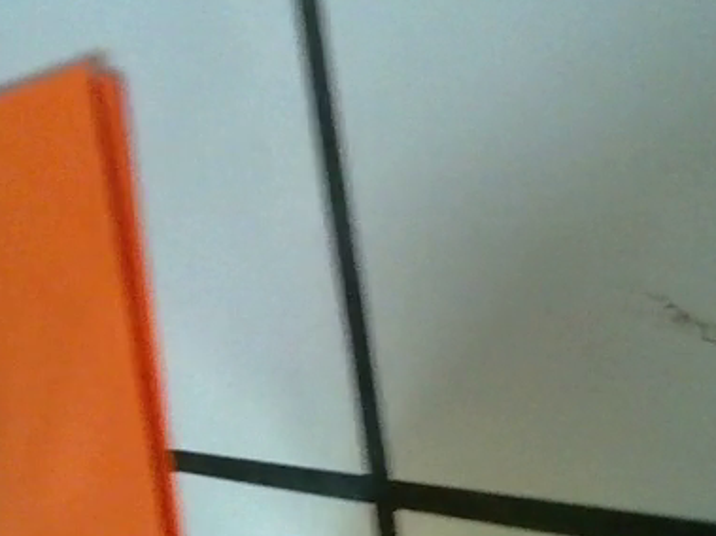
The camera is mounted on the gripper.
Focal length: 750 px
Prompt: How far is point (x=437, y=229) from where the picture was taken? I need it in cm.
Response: 8.4

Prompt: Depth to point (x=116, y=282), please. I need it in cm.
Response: 12.1

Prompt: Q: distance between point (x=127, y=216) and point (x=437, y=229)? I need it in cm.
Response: 5.6

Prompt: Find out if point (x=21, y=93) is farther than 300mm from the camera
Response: No

